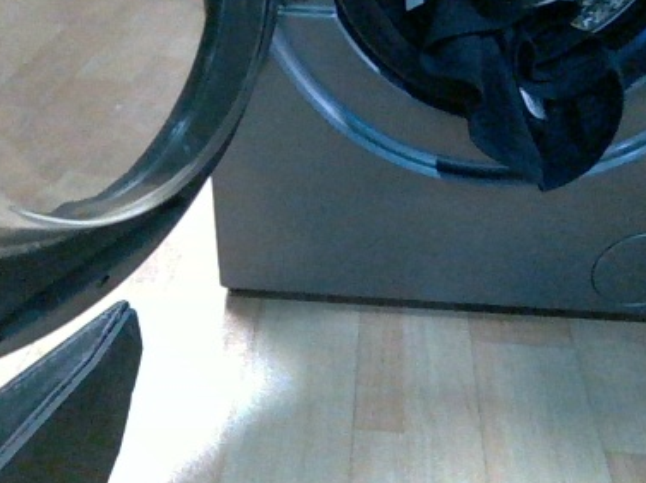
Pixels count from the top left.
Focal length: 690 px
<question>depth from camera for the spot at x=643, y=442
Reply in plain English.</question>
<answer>It's roughly 75 cm from the lens.</answer>
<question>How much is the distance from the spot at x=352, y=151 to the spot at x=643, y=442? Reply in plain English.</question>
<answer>Estimated: 46 cm.</answer>
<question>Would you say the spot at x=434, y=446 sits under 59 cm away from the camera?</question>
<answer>Nope</answer>
